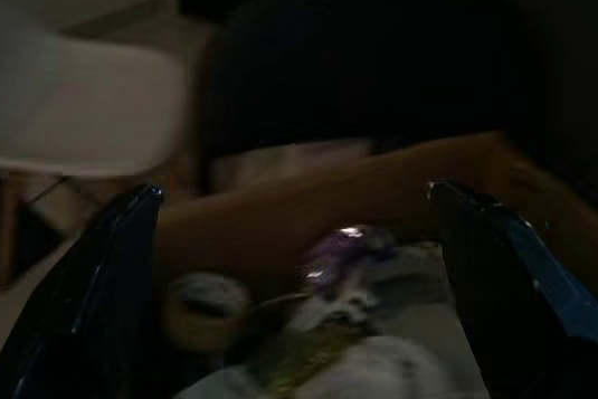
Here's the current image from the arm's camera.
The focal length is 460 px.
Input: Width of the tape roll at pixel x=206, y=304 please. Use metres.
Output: 0.069 meters
